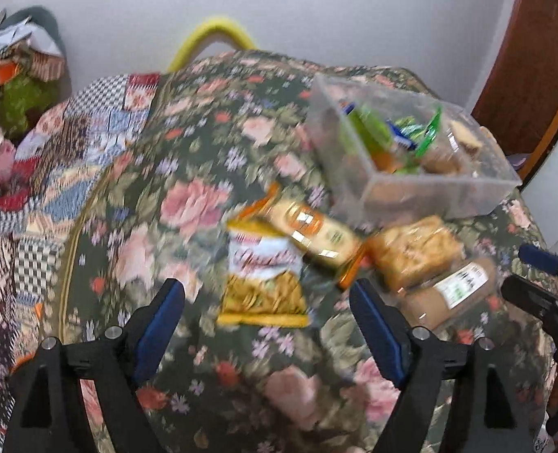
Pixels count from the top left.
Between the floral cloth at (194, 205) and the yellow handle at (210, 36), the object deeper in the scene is the yellow handle.
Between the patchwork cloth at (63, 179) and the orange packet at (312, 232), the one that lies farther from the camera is the patchwork cloth.
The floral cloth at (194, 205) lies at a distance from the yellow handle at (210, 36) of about 1.246 meters.
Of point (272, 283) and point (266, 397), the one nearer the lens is point (266, 397).
